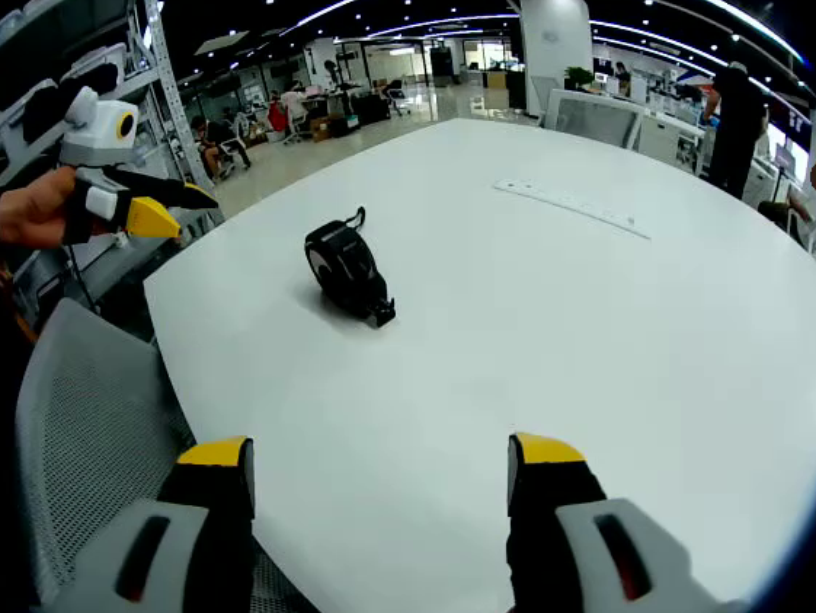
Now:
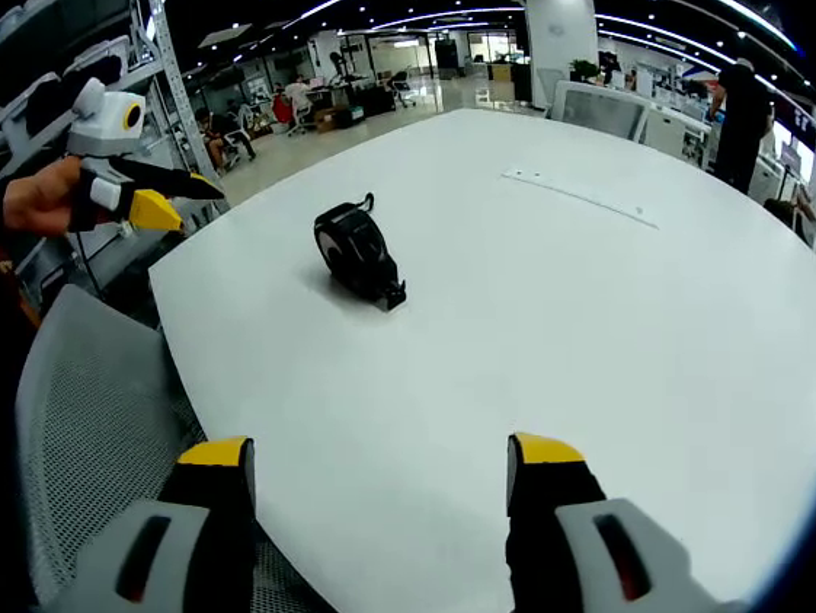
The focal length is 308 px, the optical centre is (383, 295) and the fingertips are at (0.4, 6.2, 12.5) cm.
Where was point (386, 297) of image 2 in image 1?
[375, 315]
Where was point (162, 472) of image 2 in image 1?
[158, 483]
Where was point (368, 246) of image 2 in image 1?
[357, 265]
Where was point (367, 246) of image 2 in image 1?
[356, 265]
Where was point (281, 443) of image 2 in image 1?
[277, 452]
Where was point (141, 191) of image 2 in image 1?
[138, 198]
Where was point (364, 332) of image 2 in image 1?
[356, 346]
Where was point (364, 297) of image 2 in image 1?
[354, 315]
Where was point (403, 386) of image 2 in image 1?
[394, 400]
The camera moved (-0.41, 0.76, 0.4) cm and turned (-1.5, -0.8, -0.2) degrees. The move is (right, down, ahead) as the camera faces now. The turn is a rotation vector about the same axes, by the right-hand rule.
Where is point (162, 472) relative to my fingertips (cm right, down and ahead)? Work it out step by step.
Same point in image 1: (158, 483)
Lens distortion: too large to triangulate
Depth ≈ 18.7 cm
Right of the camera ≈ -19.8 cm
Down from the camera ≈ 15.8 cm
Offset = (right, down, depth) − fingertips = (-19.8, 15.8, 18.7) − (0.4, 6.2, 12.5) = (-20.2, 9.6, 6.2) cm
Is that point where the fingertips would close? no
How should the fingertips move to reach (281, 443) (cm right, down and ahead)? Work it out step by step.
Same point in image 1: (277, 452)
Lens distortion: too large to triangulate
Depth ≈ 21.3 cm
Right of the camera ≈ -8.1 cm
Down from the camera ≈ 11.6 cm
Offset = (right, down, depth) − fingertips = (-8.1, 11.6, 21.3) − (0.4, 6.2, 12.5) = (-8.5, 5.4, 8.8) cm
Is that point where the fingertips would close? no
